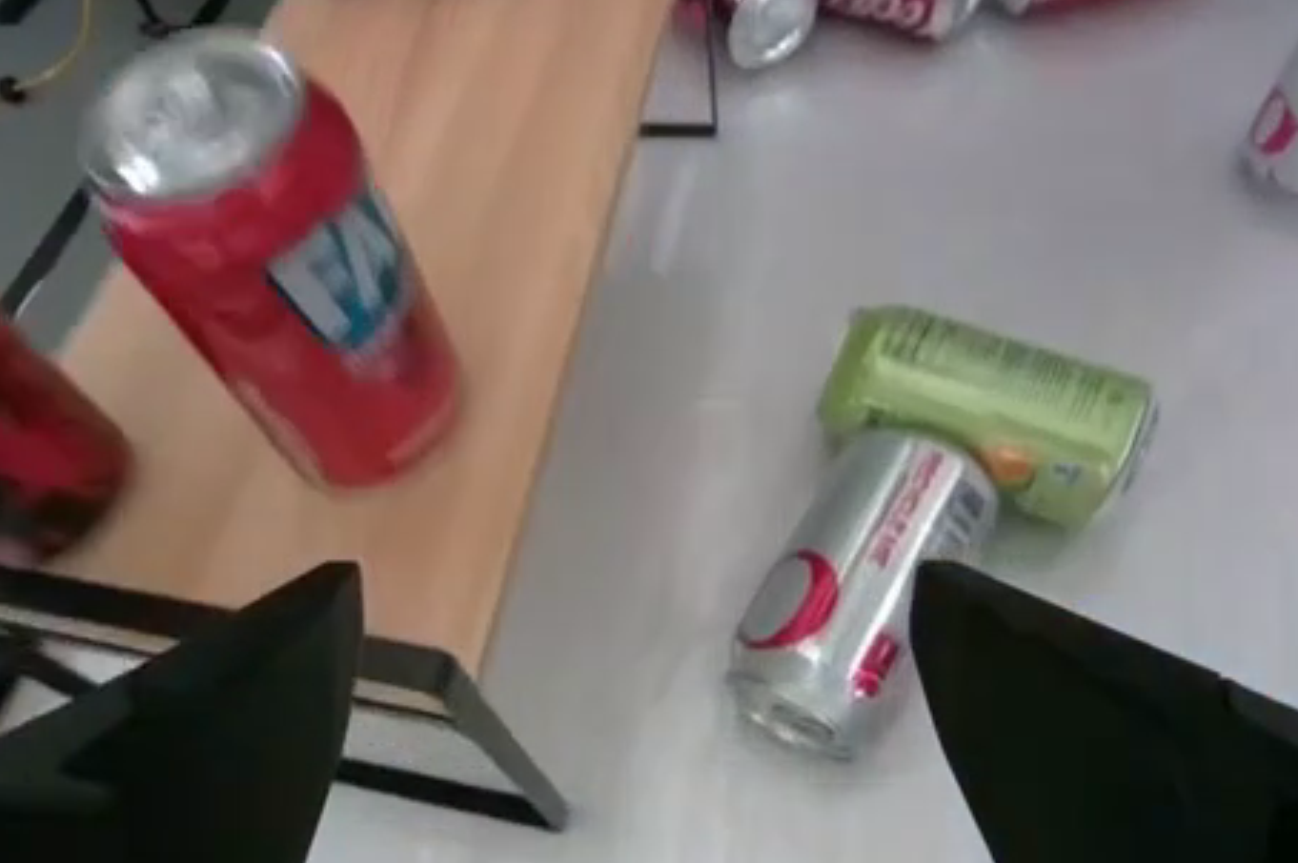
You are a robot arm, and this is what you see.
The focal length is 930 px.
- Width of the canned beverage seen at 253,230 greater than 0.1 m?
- no
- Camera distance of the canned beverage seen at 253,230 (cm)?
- 19.9 cm
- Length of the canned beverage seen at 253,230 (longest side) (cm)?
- 13.0 cm
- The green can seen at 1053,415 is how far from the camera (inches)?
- 14.0 in
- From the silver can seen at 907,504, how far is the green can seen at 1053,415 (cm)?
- 7.1 cm
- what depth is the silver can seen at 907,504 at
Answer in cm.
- 34.4 cm
